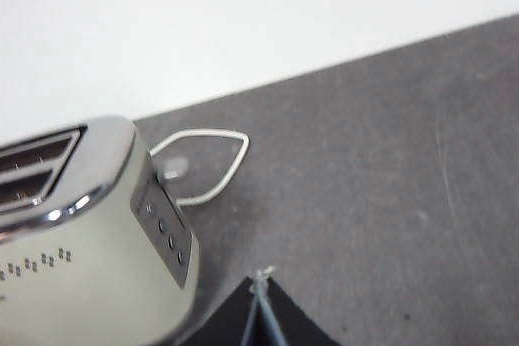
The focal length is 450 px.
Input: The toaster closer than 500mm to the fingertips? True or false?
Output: true
